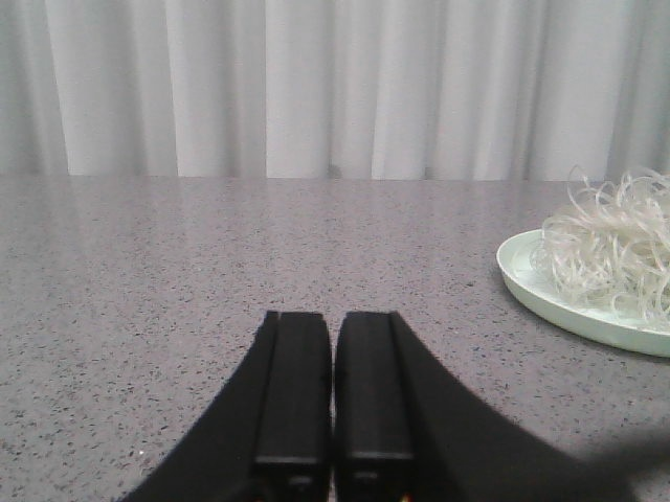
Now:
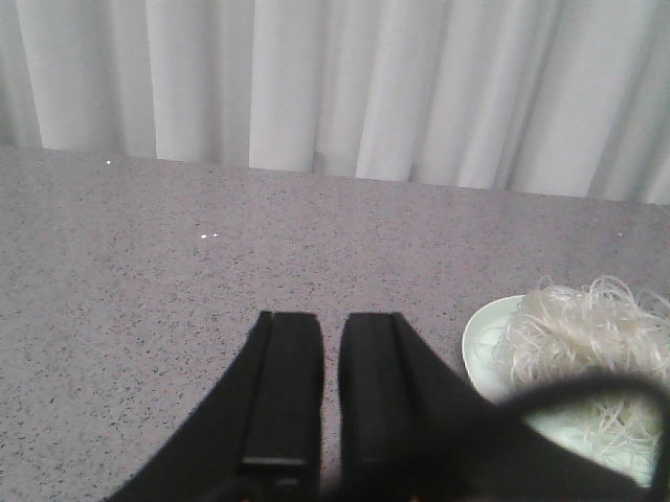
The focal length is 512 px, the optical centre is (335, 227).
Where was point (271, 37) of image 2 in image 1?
[282, 46]
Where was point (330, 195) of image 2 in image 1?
[347, 190]
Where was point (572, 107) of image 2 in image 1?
[574, 94]
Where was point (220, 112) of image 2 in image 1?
[237, 128]
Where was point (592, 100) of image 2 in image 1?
[593, 84]
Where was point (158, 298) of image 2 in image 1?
[182, 256]
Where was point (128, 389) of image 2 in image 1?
[153, 312]
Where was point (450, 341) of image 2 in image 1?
[485, 270]
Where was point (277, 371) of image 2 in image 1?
on the gripper
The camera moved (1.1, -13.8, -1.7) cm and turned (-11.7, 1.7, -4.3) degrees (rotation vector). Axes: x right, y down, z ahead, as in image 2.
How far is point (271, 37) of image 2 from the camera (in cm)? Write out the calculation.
Match in image 1: (282, 46)
Lens distortion: small
Without the rotation = (282, 46) rotated by (11.7, -1.7, 4.3) degrees = (280, -88)
Shift in y = -88 - 37 = -125 px
Pixels from centre = -88 - 227 = -315 px
Depth = (focal length * move down - pixels from centre * move ahead) / shift = (512 * (-13.8) - (-315) * (-1.7)) / (-125) = (-7065.6 - 535.5) / (-125) = -7601.1 / (-125) = 60.8 cm
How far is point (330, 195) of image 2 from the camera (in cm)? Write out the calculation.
Match in image 1: (347, 190)
Lens distortion: small
Without the rotation = (347, 190) rotated by (11.7, -1.7, 4.3) degrees = (339, 82)
Shift in y = 82 - 195 = -113 px
Pixels from centre = 82 - 227 = -145 px
Depth = (focal length * move down - pixels from centre * move ahead) / shift = (512 * (-13.8) - (-145) * (-1.7)) / (-113) = (-7065.6 - 246.5) / (-113) = -7312.1 / (-113) = 64.7 cm
